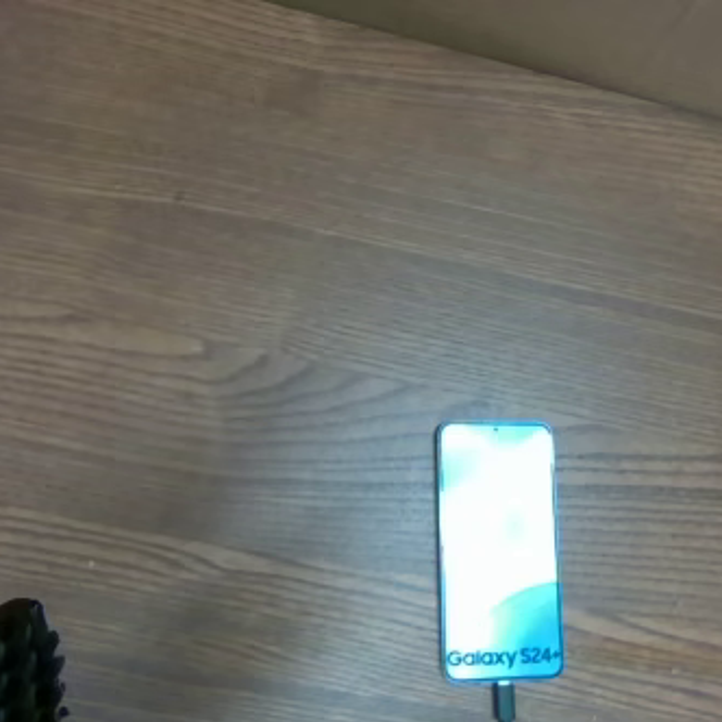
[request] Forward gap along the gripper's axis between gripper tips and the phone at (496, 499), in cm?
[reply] Roughly 30.1 centimetres.
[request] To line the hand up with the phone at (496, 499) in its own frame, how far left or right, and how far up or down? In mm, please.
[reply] It's 64 millimetres right and 184 millimetres down.
